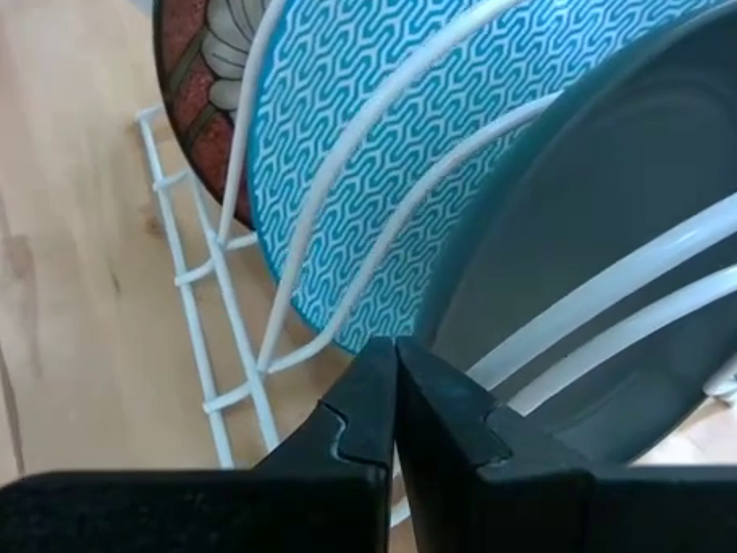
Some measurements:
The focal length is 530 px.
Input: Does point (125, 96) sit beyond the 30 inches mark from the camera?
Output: no
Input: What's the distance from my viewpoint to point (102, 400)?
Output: 8.9 inches
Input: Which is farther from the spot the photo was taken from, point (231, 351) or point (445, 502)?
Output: point (231, 351)
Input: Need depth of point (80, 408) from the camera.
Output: 8.7 inches
